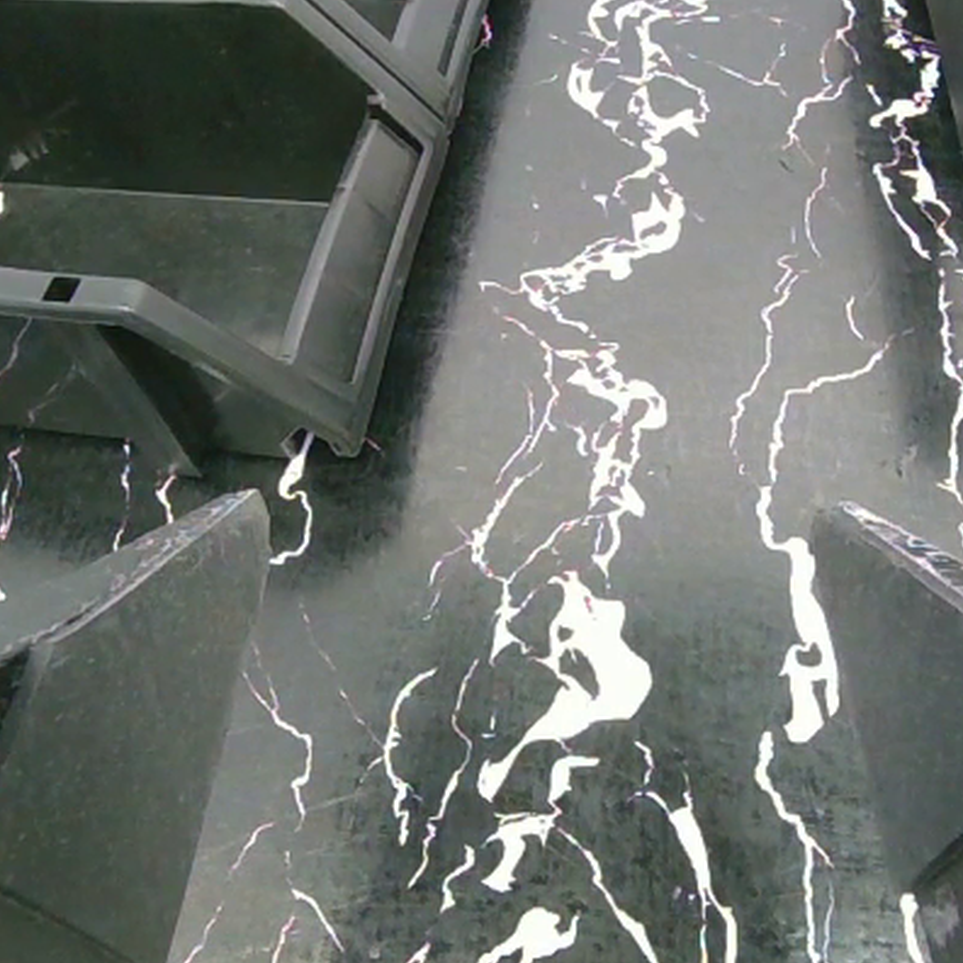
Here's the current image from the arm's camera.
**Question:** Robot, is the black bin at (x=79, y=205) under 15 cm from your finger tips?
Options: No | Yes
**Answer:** No

